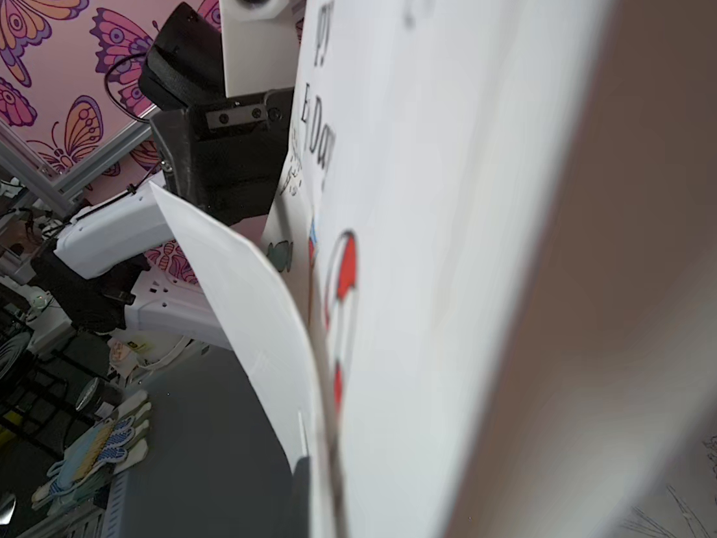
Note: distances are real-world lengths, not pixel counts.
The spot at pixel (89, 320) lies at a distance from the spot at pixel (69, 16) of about 406 mm.
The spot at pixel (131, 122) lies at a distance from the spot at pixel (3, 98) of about 177 mm.
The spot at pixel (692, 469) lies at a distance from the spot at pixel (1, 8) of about 931 mm.
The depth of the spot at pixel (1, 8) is 533 mm.
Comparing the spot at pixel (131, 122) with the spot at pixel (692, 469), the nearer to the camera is the spot at pixel (692, 469).
